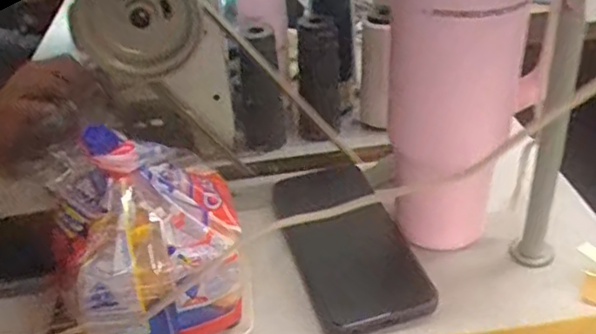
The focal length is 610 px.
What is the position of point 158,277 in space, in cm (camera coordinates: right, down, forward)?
(-8.4, 6.6, 36.7)

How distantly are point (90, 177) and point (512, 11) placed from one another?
0.909ft

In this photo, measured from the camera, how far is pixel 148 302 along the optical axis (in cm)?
37.2

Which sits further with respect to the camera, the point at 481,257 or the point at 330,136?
the point at 330,136

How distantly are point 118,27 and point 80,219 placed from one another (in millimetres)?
156

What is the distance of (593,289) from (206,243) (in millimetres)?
264

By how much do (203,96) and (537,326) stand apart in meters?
0.321

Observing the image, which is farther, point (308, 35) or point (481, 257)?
point (308, 35)

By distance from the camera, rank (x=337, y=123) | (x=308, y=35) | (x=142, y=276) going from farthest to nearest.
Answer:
(x=337, y=123) > (x=308, y=35) > (x=142, y=276)

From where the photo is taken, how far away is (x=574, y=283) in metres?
0.422

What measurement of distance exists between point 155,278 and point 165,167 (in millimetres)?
82

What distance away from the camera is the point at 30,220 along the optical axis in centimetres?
56.1

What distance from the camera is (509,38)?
36.5 cm

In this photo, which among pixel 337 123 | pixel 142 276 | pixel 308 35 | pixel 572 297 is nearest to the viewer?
pixel 142 276

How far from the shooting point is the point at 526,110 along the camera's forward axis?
405mm

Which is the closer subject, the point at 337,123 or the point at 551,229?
the point at 551,229

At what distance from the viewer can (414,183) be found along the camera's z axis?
0.423 metres

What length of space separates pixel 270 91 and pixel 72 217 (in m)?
0.244

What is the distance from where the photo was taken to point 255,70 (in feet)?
1.843

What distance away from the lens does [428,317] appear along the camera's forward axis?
0.406 m

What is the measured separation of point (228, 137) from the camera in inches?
22.70

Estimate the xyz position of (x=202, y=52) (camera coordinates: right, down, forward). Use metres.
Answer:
(-0.078, -0.093, 0.496)

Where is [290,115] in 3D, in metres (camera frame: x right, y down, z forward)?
(-0.007, -0.051, 0.595)
